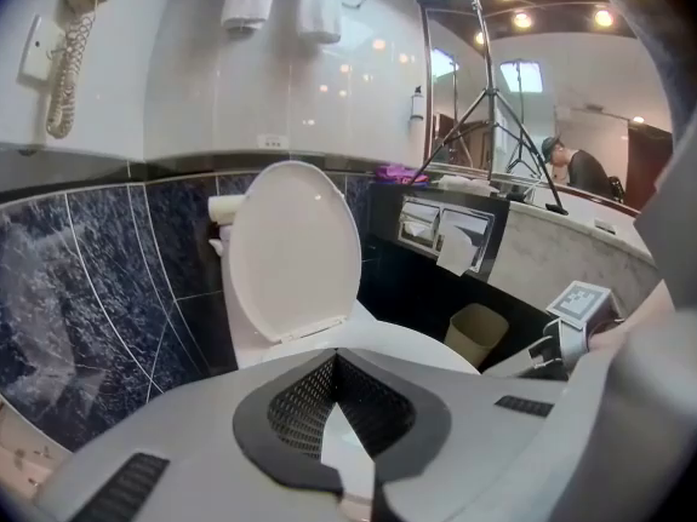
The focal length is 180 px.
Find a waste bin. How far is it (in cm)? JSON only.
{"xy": [475, 331], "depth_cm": 71.4}
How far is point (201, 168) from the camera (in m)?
0.447
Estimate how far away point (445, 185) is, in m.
0.686
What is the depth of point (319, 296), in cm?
50.2
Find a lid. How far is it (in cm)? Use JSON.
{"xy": [295, 250], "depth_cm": 45.6}
